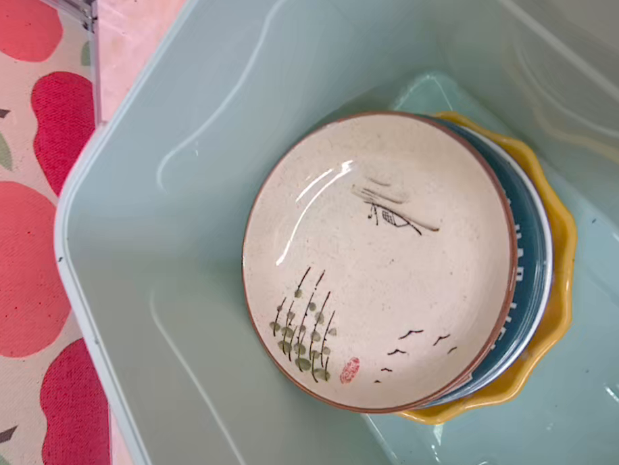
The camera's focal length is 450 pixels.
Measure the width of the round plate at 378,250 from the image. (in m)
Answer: 0.174 m
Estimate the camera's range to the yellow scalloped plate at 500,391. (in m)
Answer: 0.273 m
